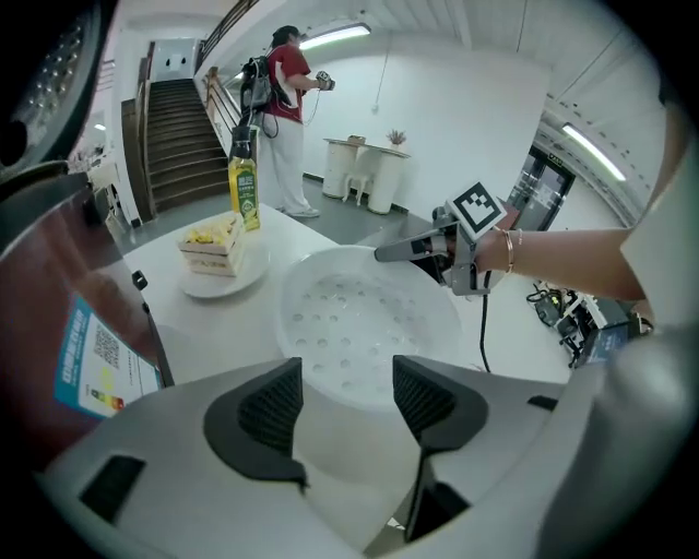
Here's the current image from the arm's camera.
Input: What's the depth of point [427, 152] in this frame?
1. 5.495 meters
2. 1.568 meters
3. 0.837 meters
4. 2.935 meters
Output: 2. 1.568 meters
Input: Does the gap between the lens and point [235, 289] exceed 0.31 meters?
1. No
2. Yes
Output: 1. No
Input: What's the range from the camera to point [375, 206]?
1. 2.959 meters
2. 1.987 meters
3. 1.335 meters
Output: 2. 1.987 meters
